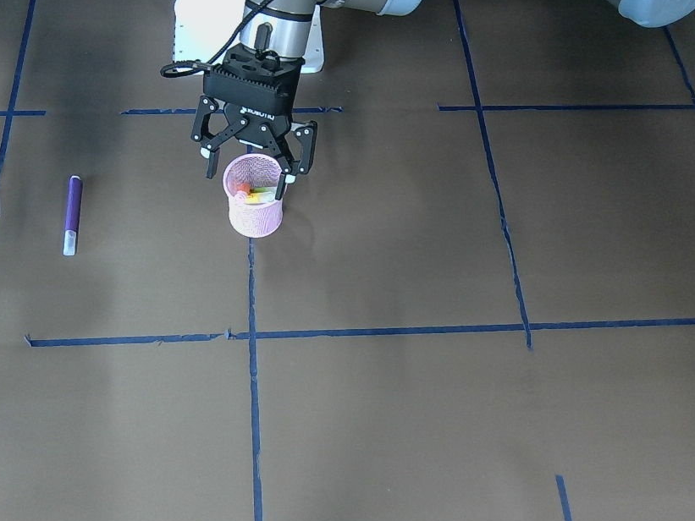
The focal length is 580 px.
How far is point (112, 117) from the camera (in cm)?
97.7
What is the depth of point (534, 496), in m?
0.757
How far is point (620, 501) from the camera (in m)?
0.759
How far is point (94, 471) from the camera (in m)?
0.753
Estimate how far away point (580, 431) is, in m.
0.803
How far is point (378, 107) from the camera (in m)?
1.011
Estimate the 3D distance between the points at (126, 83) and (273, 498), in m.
0.717
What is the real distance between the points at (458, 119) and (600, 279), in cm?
35.1
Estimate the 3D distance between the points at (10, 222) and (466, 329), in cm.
70.2
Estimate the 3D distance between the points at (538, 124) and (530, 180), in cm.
11.7
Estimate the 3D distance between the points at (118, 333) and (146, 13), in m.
0.615
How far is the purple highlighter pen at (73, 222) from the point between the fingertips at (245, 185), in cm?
30.5
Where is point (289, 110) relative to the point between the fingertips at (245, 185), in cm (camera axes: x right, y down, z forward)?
5.7, -7.7, -7.3
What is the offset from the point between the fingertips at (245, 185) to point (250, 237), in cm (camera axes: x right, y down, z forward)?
-0.3, 5.9, 14.9
